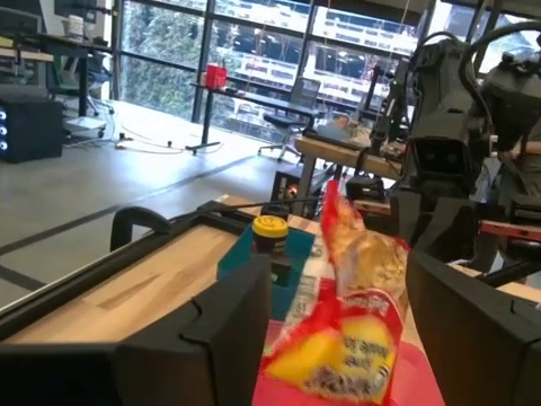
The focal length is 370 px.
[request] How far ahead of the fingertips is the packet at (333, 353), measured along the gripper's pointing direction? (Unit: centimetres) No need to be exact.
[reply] 4
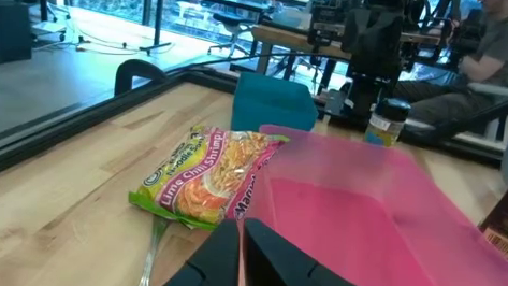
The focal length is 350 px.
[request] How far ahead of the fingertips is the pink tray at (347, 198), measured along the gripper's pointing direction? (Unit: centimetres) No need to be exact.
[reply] 31
